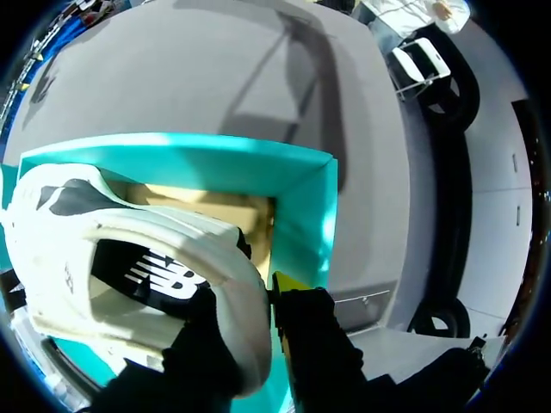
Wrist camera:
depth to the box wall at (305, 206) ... 13.6 cm
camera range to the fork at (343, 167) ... Not in frame
